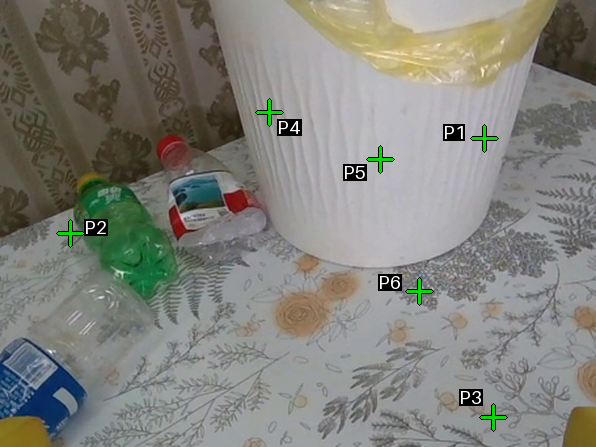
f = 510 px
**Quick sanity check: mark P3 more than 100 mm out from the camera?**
yes

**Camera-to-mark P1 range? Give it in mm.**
About 364 mm.

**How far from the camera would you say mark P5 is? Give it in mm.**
351 mm or so.

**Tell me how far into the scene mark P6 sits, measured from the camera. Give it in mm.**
Its depth is about 410 mm.

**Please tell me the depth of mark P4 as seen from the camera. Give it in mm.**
Looks like 363 mm.

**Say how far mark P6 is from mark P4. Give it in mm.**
About 184 mm apart.

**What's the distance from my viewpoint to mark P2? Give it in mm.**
Looks like 511 mm.

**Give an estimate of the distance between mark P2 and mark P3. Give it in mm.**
I get 419 mm.

